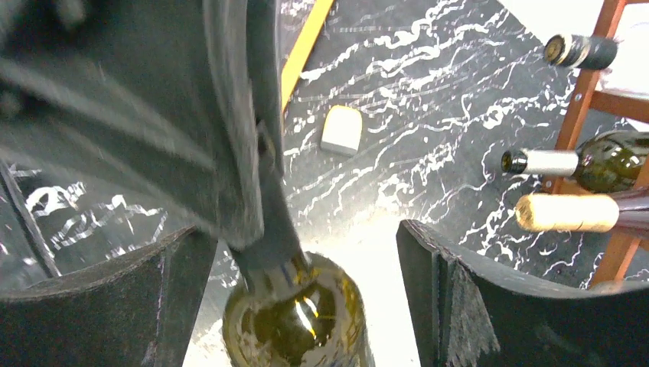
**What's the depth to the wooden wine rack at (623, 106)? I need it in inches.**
12.6 in

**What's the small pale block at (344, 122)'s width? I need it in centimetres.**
4.3 cm

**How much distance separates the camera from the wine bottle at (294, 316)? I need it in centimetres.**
14.1 cm

